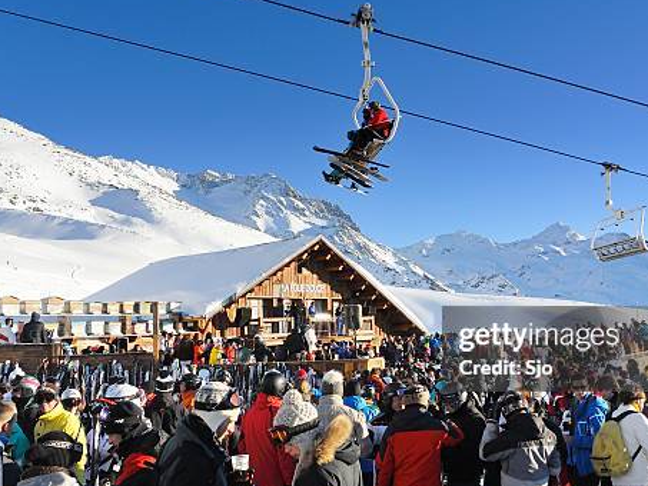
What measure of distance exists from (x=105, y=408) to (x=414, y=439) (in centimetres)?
315

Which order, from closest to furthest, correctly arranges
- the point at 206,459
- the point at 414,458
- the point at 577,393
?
the point at 206,459 → the point at 414,458 → the point at 577,393

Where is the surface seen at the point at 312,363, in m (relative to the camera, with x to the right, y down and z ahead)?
(-0.24, 2.61, 14.40)

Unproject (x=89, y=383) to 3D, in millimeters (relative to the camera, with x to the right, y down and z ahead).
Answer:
(-4386, 2647, 12764)

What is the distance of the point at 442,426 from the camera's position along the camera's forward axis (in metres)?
5.30

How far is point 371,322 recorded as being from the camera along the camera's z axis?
21.4 metres

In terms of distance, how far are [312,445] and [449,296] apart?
75.2 feet

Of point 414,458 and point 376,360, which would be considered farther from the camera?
point 376,360

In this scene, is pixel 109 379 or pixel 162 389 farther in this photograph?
pixel 109 379

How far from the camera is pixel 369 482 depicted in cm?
631

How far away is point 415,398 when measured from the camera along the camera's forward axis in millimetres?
5344

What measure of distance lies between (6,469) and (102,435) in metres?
2.28

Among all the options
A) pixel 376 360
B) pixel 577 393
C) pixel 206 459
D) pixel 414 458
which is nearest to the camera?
pixel 206 459

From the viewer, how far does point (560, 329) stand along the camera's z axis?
32.3 ft

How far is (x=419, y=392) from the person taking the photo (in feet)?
17.6

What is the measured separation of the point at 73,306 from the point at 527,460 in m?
12.8

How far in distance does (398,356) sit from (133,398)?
42.8 feet

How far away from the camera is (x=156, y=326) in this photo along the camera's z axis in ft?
46.9

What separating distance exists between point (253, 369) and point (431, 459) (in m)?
8.62

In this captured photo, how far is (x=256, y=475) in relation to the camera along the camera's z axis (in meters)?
5.48

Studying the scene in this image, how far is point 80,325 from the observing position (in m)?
16.6

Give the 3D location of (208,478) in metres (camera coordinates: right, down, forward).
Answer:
(-0.64, 1.31, 3.75)

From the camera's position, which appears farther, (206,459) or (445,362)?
(445,362)
